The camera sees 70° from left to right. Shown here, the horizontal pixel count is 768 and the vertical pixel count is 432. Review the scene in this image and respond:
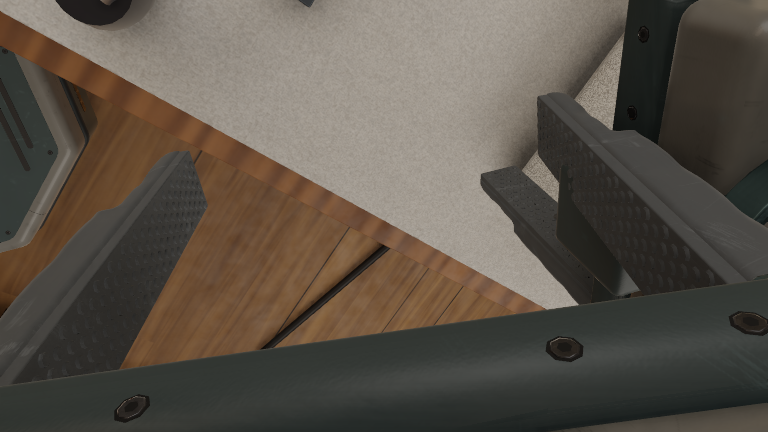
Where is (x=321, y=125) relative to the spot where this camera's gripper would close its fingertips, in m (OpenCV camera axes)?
(-0.066, -0.082, 0.434)

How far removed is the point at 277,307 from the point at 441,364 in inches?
61.97

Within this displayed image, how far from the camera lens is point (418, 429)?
0.06 meters

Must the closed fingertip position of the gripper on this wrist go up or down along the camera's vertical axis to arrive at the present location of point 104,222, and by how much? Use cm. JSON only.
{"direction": "down", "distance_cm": 2.6}

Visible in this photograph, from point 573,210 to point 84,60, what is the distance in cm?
66.4

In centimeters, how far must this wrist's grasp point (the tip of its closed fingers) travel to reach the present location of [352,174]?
47.2

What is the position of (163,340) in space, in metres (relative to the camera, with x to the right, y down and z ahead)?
(-0.619, 0.349, 1.535)

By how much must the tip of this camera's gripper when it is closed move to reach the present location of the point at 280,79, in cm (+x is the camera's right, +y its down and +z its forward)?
(-10.8, -12.7, 39.9)

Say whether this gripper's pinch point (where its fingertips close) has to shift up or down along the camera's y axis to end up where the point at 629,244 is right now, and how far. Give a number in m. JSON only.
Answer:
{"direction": "down", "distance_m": 0.031}

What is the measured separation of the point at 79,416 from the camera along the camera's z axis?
0.07 metres

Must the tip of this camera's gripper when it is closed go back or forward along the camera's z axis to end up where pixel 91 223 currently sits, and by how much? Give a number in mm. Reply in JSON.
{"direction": "back", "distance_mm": 51}

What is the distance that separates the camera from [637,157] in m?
0.14

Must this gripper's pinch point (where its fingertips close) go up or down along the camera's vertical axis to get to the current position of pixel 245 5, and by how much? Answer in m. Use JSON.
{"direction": "up", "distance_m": 0.194}

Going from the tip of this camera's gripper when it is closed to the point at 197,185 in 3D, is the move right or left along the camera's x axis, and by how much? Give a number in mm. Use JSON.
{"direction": "left", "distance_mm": 63}

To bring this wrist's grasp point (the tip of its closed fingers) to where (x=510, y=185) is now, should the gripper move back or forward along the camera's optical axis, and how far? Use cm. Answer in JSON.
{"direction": "forward", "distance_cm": 11.4}

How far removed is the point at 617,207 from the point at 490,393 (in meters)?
0.09

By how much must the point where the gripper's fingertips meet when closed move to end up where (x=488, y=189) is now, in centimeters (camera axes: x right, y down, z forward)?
(6.9, 0.8, 12.2)

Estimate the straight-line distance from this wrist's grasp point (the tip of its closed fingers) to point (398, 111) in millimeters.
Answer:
465

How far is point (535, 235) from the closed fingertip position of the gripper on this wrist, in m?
0.12

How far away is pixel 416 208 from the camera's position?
28.43 inches
